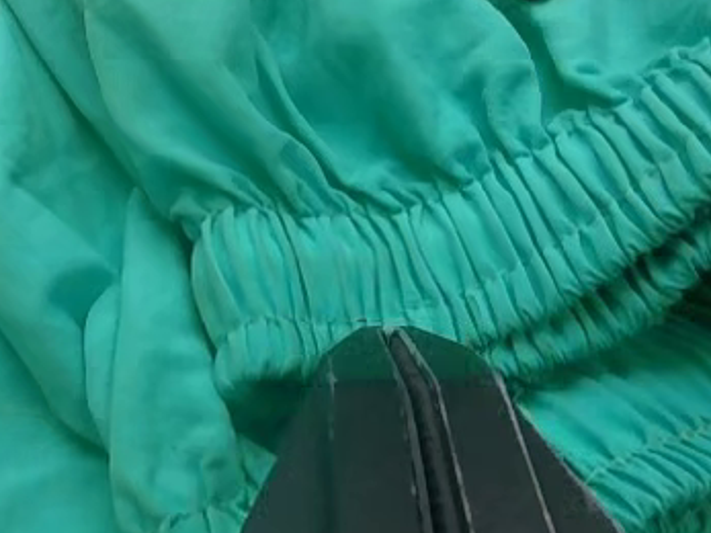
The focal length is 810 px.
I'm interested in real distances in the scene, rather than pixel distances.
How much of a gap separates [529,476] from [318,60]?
0.238 feet

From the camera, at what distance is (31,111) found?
0.115m

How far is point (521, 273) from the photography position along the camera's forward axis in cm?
10.0

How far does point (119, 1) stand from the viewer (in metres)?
0.108

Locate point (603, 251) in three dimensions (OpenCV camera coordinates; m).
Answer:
(0.029, -0.002, 0.097)

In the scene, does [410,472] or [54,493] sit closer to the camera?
[410,472]

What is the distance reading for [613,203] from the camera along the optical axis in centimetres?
10.0

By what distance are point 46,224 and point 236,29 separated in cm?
3.7

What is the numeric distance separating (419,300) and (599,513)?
42 millimetres

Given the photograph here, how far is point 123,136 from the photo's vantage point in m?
0.106

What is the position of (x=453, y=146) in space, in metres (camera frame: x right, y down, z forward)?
(0.013, -0.016, 0.109)

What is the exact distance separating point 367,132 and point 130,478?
0.188ft

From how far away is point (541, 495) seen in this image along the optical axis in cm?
6.5

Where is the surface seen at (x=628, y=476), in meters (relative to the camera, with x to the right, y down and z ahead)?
(0.031, 0.024, 0.094)

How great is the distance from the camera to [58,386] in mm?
99

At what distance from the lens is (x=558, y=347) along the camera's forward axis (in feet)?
0.326

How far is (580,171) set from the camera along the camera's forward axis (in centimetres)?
10.4

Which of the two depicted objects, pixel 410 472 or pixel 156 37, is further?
pixel 156 37

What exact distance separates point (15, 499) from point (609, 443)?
7.1cm

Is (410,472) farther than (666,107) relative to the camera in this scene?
No
